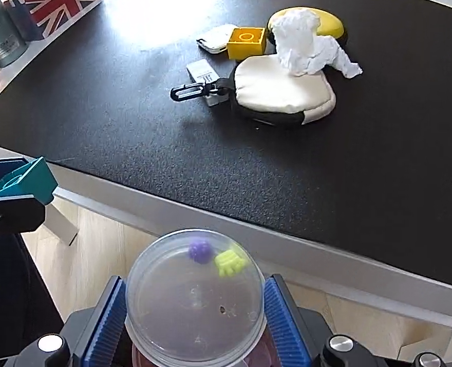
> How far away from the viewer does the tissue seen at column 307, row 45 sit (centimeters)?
~22.6 cm
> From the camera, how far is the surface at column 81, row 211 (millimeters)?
~773 mm
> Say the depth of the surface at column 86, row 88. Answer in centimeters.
~29.9 cm
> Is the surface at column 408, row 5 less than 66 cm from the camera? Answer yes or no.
Yes
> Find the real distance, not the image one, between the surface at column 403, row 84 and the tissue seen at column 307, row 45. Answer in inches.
~3.8 in
